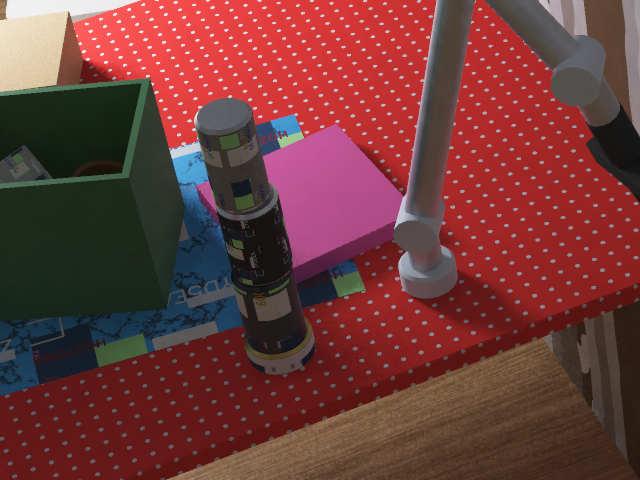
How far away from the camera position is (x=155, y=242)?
257.9 cm

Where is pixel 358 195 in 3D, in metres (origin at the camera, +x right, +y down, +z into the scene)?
(0.050, -0.058, 2.678)

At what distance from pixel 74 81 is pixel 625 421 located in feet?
3.228

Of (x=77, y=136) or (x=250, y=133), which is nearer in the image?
(x=250, y=133)

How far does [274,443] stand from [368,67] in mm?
737

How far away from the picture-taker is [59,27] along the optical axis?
9.779ft

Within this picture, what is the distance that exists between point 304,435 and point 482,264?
868 mm

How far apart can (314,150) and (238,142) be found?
0.510 m

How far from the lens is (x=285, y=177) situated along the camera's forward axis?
2.731 metres

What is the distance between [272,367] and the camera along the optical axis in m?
2.477

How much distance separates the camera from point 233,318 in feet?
8.459

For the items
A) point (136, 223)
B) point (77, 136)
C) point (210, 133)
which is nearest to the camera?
point (210, 133)

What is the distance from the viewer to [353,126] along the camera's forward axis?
283.6cm

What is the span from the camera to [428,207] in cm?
246.3

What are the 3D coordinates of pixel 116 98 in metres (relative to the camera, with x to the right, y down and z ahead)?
(-0.262, -0.182, 2.632)

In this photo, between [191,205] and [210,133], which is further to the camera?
[191,205]

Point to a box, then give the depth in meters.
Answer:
(327, 200), 2.681 meters

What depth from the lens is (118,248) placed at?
2.548 meters
